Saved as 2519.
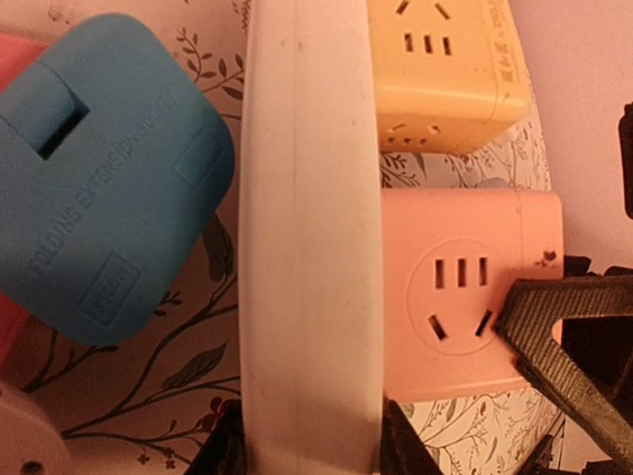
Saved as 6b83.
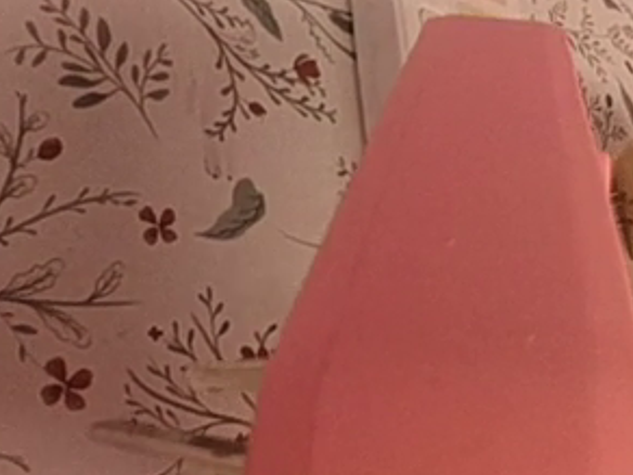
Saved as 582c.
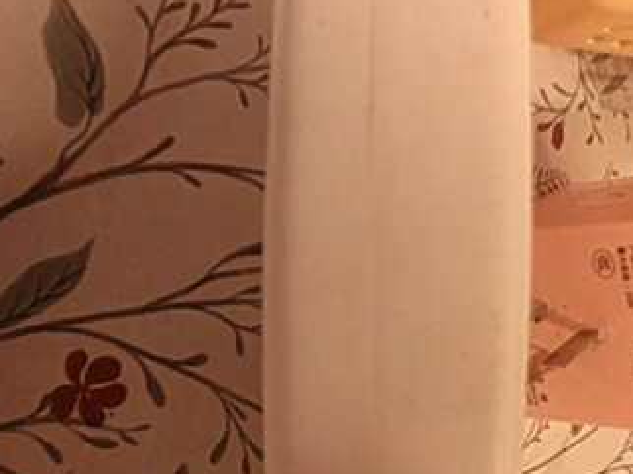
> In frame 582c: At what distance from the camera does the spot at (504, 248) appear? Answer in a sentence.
The distance from the camera to the spot at (504, 248) comes out to 73 millimeters.
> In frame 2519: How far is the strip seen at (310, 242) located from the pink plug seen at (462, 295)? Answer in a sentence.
The segment joining the strip seen at (310, 242) and the pink plug seen at (462, 295) has a length of 47 millimeters.
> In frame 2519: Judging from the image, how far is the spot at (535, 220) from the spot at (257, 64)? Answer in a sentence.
The spot at (535, 220) and the spot at (257, 64) sit about 83 millimeters from each other.
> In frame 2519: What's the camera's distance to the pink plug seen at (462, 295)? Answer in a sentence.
From the lens, the pink plug seen at (462, 295) is about 95 millimeters away.
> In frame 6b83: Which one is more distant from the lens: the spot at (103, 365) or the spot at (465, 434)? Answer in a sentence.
Between the spot at (103, 365) and the spot at (465, 434), the object deeper in the scene is the spot at (103, 365).
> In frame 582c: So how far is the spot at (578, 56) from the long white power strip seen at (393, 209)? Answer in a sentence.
Measured in 3D, the distance from the spot at (578, 56) to the long white power strip seen at (393, 209) is 204 millimeters.
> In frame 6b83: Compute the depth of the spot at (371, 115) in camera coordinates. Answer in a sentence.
The camera is separated from the spot at (371, 115) by 268 millimeters.
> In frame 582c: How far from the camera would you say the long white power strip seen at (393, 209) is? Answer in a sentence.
The depth at the long white power strip seen at (393, 209) is 73 millimeters.
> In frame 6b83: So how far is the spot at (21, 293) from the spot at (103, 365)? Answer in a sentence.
A string stretched from the spot at (21, 293) to the spot at (103, 365) would measure 29 millimeters.
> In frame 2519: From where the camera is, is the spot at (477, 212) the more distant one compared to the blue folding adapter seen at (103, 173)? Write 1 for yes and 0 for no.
1
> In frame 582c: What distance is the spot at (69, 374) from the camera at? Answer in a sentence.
The spot at (69, 374) lies at roughly 121 millimeters from the camera.
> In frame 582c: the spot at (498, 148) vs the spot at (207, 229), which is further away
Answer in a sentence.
Of the spot at (498, 148) and the spot at (207, 229), the one farther from the camera is the spot at (207, 229).
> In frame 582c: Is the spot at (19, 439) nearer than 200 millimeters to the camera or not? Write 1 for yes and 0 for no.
1
